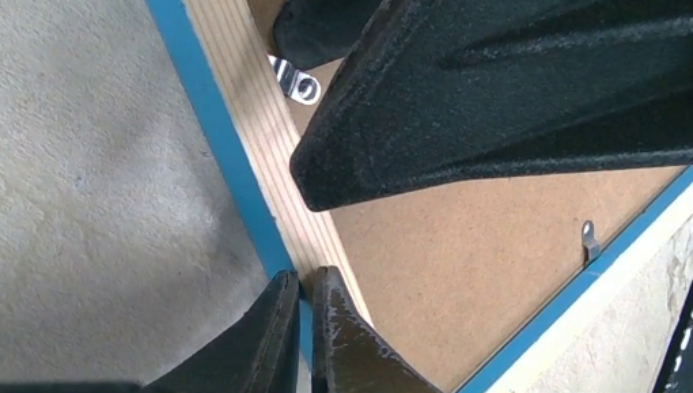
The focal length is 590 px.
Q: If you measured from the camera, would the spot at pixel (473, 129) or the spot at pixel (453, 230) be closer?
A: The spot at pixel (473, 129)
Q: how far away is the spot at pixel (450, 253) from the camera in this shot
(in cm)
A: Around 19.4 centimeters
Q: Tell me whether the spot at pixel (205, 204) is closer to the camera than the spot at pixel (665, 206). (Y/N)
A: Y
Q: Camera-to-spot at pixel (242, 123) range? (in cm)
A: Around 13.4 centimeters
Q: What's the depth to the spot at pixel (132, 378)? (in cm)
A: Around 14.5 centimeters
Q: Please determine how far apart the spot at pixel (242, 123) and the spot at pixel (450, 253) are. (in cm)
A: Around 9.0 centimeters
